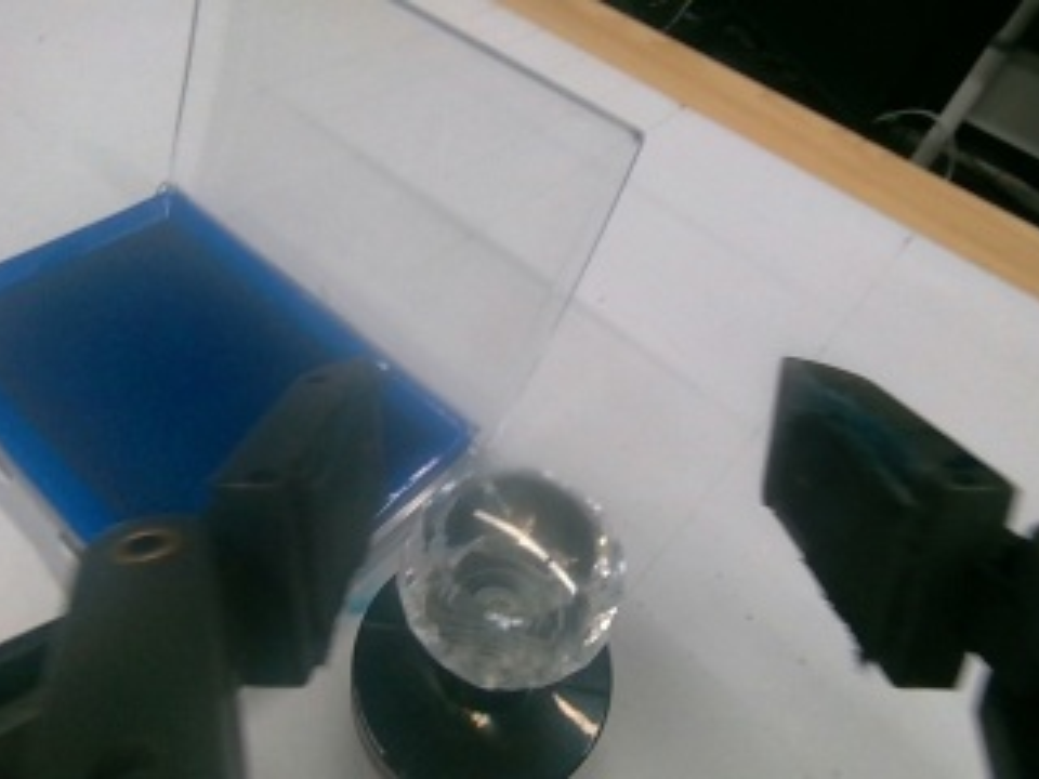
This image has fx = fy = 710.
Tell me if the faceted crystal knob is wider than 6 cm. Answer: no
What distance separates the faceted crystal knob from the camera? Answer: 10.2 cm
